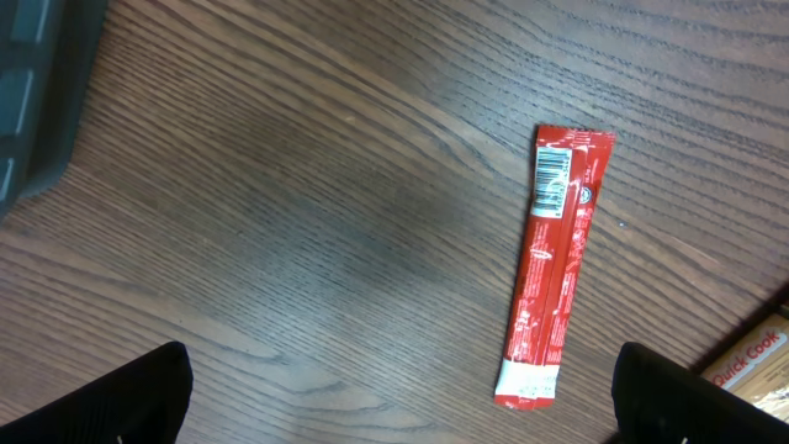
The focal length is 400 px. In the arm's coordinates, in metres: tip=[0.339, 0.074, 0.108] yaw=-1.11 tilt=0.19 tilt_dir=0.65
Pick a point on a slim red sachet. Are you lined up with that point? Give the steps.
Slim red sachet: pixel (573, 149)
Spot straight below the gripper: (403, 227)
Gap right in the image: about 0.079 m
Gap up in the image: about 0.041 m
Image right, in the arm's axes = (cos(yaw), sin(yaw)) = (cos(-1.11), sin(-1.11)) = (0.445, -0.896)
Image up, in the arm's axes = (-sin(yaw), cos(yaw)) = (0.896, 0.445)
Move = gap right * image right + gap up * image up = 0.079 * (0.445, -0.896) + 0.041 * (0.896, 0.445) = (0.072, -0.053) m
New position = tip + move = (0.339, 0.074) + (0.072, -0.053) = (0.411, 0.021) m
Length of the move = sqrt(0.072^2 + (-0.053)^2) = 0.089 m
Lined up (within 0.02 m)? 0.089 >= 0.02, so no
